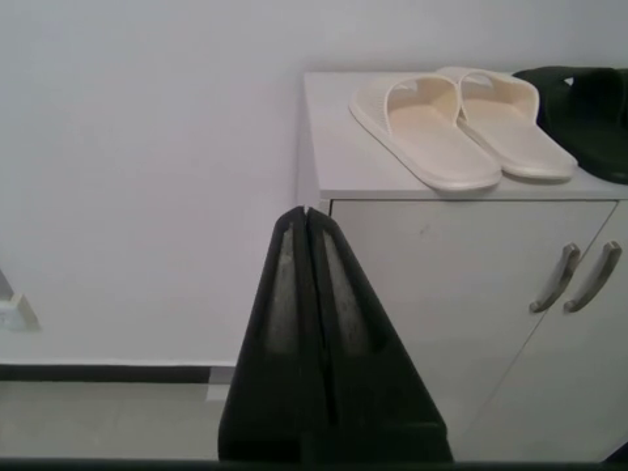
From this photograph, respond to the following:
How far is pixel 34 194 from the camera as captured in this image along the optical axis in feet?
1.883

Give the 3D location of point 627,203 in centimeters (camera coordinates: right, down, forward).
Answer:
(24.1, -2.5, 35.0)

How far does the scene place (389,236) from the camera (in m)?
0.341

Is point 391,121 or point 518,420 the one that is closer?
point 391,121

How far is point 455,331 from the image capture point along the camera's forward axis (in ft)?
1.434

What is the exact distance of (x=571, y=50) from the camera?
1.788 feet

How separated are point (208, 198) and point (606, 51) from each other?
0.540 meters

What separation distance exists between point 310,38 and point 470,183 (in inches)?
11.51

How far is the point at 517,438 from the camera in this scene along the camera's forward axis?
62.3 cm

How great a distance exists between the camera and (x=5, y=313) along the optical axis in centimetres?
69.4

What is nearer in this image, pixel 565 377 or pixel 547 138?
pixel 547 138

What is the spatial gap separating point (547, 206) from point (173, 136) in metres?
0.431

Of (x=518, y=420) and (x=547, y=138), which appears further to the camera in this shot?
(x=518, y=420)

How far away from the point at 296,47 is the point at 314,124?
168 mm

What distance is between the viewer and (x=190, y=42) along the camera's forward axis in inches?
18.92

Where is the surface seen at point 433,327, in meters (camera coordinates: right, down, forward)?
(0.116, 0.091, 0.428)

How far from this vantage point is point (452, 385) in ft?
1.671
